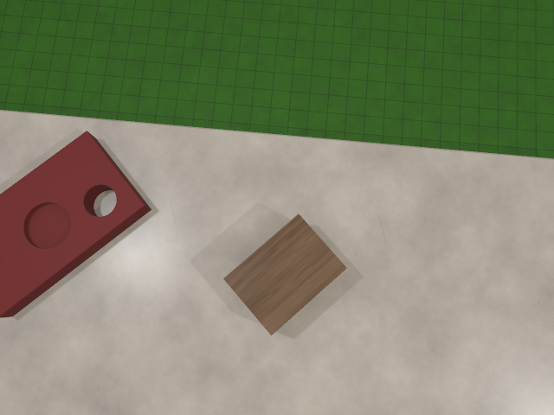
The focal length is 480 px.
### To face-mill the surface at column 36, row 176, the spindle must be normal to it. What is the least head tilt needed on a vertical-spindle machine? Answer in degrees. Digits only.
0

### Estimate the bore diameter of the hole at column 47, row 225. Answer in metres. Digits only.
0.05

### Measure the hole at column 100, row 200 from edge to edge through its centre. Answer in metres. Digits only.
0.03

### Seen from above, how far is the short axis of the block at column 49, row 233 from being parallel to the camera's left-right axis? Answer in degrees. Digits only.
50

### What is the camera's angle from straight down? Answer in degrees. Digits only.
10

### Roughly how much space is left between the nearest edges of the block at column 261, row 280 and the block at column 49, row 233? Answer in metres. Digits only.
0.11

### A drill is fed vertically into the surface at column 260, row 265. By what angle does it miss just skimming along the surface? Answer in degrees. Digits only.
90

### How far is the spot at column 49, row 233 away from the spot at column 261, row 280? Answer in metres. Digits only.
0.23

